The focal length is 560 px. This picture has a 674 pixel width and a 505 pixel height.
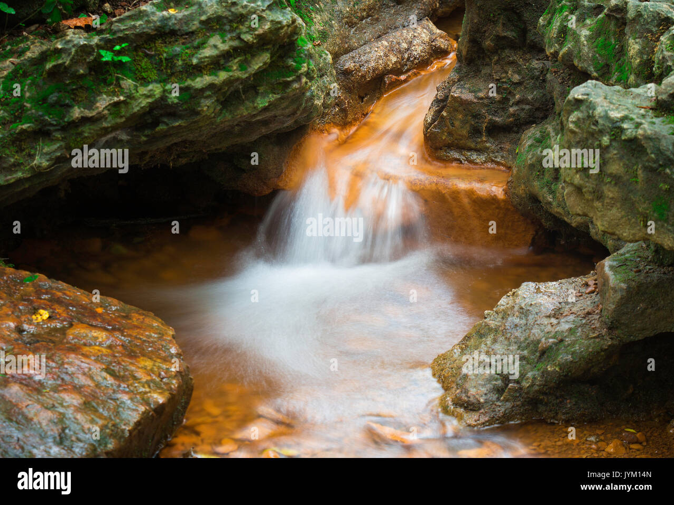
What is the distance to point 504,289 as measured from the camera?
22.0 feet

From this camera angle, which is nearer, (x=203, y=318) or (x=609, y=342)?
(x=609, y=342)

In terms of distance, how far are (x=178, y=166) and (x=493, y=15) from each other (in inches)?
191

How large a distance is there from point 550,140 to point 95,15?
195 inches

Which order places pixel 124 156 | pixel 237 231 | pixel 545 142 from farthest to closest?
1. pixel 237 231
2. pixel 545 142
3. pixel 124 156

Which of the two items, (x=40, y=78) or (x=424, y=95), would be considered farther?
(x=424, y=95)

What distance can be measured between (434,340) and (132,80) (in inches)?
147

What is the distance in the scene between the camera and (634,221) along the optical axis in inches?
118

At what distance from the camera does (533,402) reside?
13.5ft

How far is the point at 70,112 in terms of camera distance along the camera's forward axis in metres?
4.56

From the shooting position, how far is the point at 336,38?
393 inches

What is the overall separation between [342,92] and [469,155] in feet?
8.52

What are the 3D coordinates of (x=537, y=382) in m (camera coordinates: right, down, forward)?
(1.44, 0.93, 4.03)

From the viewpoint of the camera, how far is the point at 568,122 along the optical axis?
124 inches

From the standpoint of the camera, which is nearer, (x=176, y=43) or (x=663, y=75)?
(x=663, y=75)

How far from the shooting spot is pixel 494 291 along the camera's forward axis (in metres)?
6.70

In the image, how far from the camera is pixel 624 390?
402 cm

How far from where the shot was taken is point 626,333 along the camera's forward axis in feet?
12.2

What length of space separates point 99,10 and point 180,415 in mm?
3630

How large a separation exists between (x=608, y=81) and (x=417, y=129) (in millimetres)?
4172

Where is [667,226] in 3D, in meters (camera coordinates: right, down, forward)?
(1.65, -0.13, 2.81)

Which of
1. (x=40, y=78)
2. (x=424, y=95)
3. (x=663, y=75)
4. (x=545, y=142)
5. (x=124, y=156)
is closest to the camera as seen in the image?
(x=663, y=75)

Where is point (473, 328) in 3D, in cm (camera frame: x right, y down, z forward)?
(119, 66, 486)
